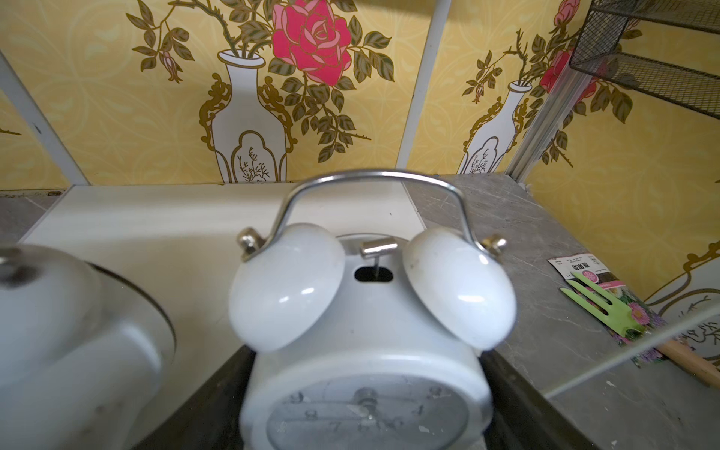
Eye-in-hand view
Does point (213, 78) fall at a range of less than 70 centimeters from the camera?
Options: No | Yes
Yes
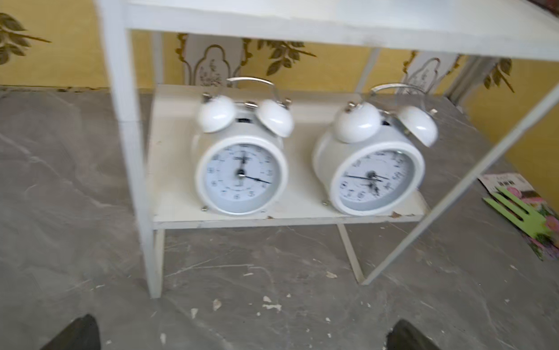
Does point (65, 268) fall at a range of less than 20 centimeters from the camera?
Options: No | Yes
No
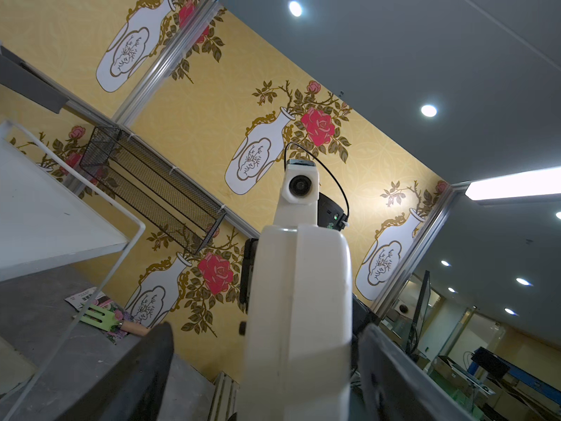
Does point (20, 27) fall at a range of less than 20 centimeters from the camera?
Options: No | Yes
No
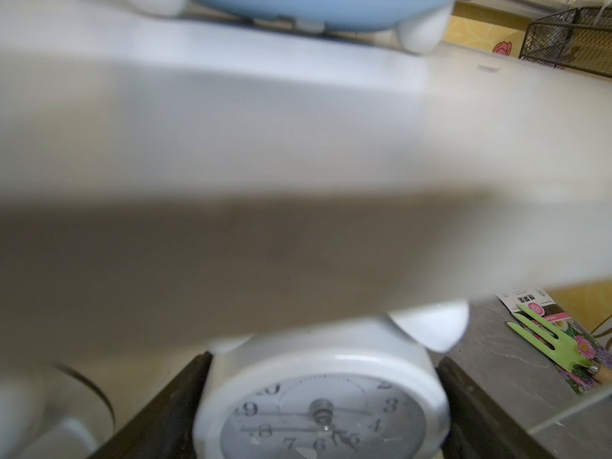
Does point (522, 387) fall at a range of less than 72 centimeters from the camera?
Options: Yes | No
Yes
